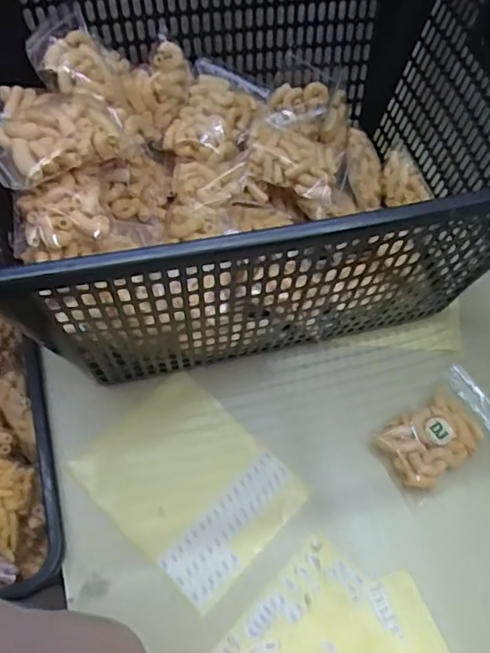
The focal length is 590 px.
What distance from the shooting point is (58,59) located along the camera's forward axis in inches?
23.68

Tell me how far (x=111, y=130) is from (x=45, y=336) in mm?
210

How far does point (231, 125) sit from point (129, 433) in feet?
1.23

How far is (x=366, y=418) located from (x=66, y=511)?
1.115ft

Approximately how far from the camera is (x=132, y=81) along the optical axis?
2.086 ft

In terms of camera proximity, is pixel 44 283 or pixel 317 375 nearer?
pixel 44 283

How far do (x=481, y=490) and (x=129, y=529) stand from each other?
1.237ft

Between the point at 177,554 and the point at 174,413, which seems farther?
the point at 174,413

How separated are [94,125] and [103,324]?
200 mm

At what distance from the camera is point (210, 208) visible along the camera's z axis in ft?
2.10

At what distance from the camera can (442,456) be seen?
2.022 ft

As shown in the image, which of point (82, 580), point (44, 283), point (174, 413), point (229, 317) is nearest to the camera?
point (44, 283)

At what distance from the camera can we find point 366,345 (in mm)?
705

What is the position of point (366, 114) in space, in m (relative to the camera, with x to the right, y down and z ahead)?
(0.173, -0.301, 0.824)

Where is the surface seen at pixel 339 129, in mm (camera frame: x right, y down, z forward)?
(126, -260, 767)

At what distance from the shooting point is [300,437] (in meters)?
0.65

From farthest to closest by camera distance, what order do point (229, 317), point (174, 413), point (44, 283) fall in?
point (174, 413) > point (229, 317) > point (44, 283)

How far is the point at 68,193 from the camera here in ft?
1.81

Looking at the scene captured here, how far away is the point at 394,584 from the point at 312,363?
25.2 cm

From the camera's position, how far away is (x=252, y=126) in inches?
27.47

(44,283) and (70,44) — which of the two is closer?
(44,283)

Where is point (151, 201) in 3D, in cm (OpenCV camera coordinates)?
(-10.4, -14.1, 66.7)

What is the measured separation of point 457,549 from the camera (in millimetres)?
617
